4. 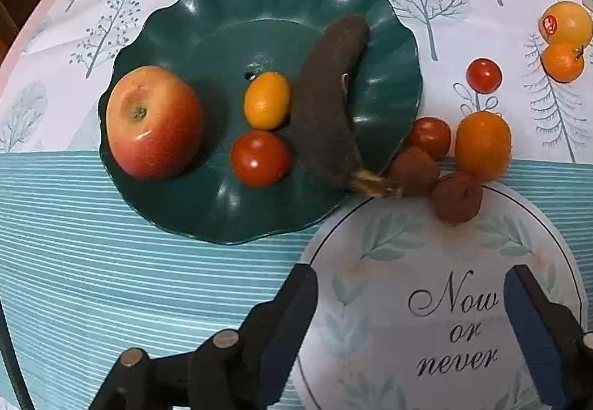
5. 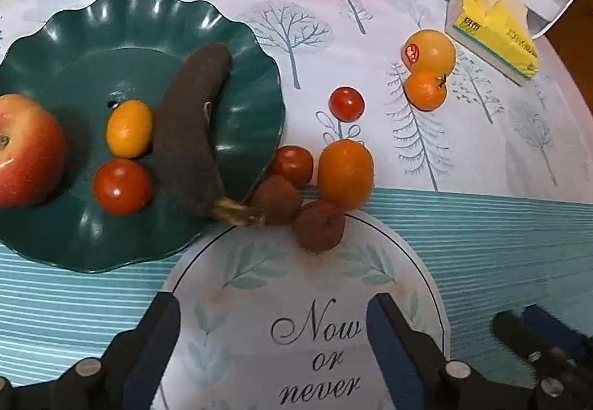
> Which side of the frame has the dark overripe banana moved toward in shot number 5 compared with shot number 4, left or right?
left
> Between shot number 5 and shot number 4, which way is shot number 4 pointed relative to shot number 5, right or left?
left
